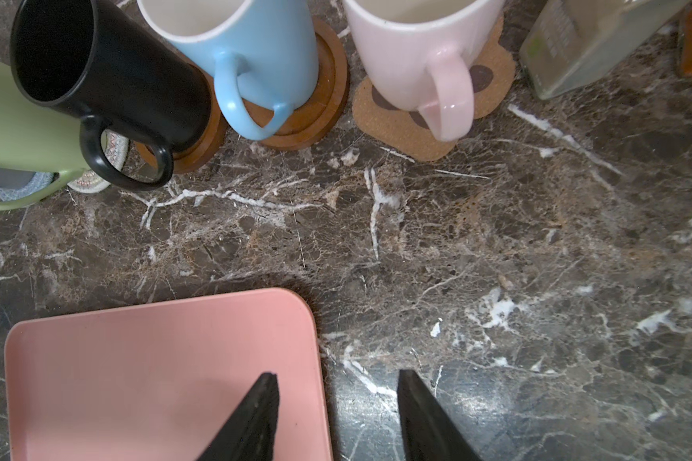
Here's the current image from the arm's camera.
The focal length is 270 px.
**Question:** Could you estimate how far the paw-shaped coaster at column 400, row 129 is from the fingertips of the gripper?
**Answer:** I estimate 18.0 cm.

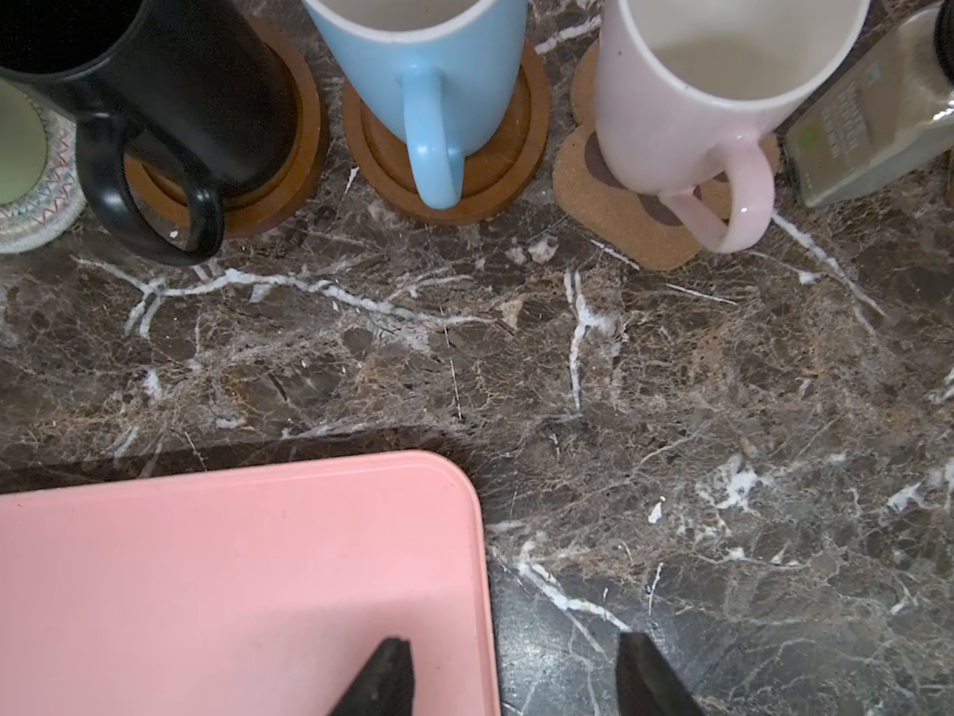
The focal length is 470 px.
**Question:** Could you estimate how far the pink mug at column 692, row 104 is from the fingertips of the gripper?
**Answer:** I estimate 15.9 cm.

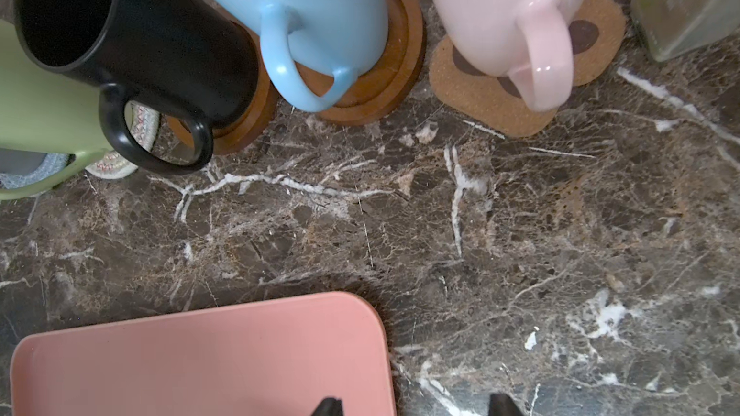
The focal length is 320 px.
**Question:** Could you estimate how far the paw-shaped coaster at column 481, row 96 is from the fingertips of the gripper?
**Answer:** I estimate 18.3 cm.

